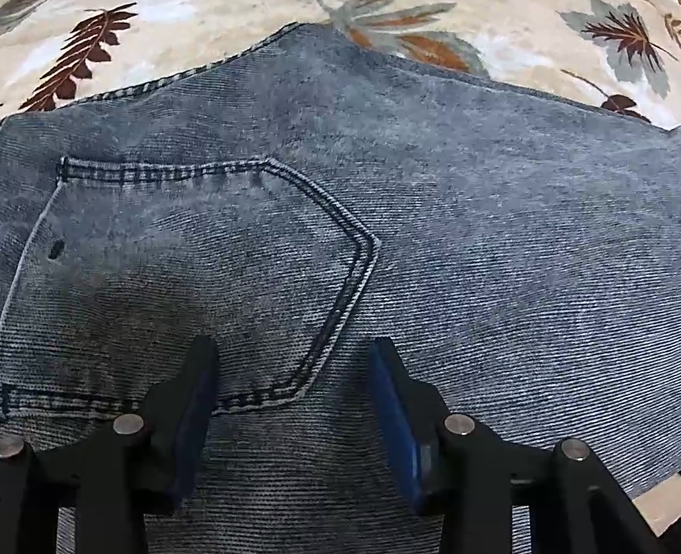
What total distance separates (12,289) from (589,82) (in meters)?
0.337

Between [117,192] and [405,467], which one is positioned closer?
[405,467]

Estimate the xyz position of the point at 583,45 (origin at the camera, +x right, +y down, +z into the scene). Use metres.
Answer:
(0.199, -0.173, 0.239)

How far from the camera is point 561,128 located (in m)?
0.178

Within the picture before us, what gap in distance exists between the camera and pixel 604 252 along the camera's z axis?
0.471 ft

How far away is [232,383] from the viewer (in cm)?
11.2

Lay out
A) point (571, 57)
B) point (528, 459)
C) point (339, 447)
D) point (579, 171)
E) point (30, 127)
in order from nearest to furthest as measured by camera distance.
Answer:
point (528, 459)
point (339, 447)
point (30, 127)
point (579, 171)
point (571, 57)

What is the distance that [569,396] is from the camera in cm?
12.2

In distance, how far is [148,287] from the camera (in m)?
0.119

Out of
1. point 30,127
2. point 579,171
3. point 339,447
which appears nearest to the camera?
point 339,447

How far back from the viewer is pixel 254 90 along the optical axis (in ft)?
0.562

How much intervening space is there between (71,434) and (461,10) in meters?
0.333

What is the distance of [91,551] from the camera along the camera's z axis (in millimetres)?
42

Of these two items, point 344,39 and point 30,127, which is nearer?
point 30,127

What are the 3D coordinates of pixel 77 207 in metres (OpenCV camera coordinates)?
(-0.098, -0.025, 0.127)

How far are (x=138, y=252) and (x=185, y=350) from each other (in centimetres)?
3.9

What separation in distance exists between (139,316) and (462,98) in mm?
174

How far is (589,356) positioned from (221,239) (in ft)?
0.460

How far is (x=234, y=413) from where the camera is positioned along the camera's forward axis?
108 millimetres

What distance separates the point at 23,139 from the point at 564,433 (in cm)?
24.3

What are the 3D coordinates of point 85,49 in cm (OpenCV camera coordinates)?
(-18.1, -16.3, 21.6)

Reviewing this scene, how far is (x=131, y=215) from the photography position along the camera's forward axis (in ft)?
0.434

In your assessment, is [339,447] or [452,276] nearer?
[339,447]
